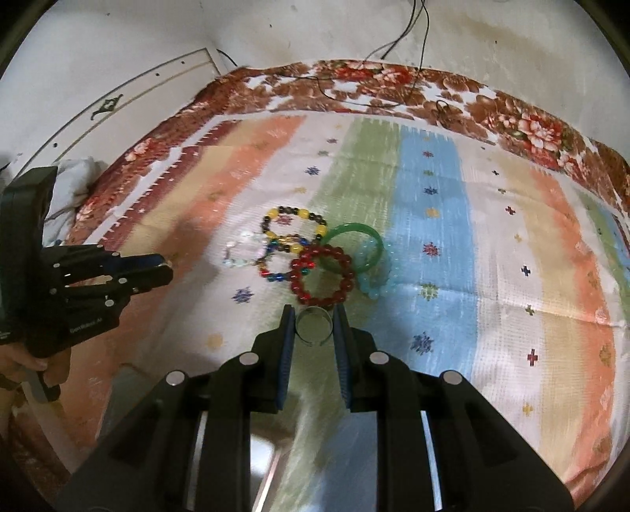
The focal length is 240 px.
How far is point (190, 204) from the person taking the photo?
358 millimetres

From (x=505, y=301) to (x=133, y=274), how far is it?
0.367 m

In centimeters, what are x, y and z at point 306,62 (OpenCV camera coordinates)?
(-3.6, -77.8, 75.4)

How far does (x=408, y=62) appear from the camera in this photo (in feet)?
2.063

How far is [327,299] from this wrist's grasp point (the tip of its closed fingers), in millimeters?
108

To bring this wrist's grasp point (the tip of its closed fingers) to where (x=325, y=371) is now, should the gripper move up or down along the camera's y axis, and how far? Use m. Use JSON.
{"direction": "down", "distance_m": 0.067}

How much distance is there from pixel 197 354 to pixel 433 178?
411 mm

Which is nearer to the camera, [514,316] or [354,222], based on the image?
[514,316]

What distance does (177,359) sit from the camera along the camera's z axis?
0.204m

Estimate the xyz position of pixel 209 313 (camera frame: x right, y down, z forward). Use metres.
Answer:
(-0.114, 0.063, 0.238)

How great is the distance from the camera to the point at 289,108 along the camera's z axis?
0.569 m

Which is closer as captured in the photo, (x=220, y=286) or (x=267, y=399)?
(x=267, y=399)

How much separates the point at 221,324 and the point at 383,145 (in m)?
0.404

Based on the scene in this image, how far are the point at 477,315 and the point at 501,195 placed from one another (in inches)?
9.57

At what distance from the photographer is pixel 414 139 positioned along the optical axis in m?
0.427

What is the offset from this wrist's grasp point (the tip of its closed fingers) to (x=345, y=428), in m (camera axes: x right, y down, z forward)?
(0.024, 0.108, 0.033)

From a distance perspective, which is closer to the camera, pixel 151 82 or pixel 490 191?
pixel 490 191

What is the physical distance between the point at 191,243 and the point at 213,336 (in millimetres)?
146

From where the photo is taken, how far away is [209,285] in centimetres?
26.1

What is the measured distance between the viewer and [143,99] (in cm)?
59.8

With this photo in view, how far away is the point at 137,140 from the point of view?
0.612 meters

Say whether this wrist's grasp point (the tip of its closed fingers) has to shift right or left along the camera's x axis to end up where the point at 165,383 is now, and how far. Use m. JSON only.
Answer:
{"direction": "left", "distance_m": 0.048}

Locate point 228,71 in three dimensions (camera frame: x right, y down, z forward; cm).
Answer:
(-41.3, -86.8, 84.6)

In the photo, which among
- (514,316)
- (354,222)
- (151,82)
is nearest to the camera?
(514,316)

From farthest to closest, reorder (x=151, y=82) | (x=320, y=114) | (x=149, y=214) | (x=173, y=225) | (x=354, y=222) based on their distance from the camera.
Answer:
(x=151, y=82) → (x=320, y=114) → (x=149, y=214) → (x=173, y=225) → (x=354, y=222)

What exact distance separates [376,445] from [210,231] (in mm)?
319

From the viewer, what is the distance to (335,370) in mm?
196
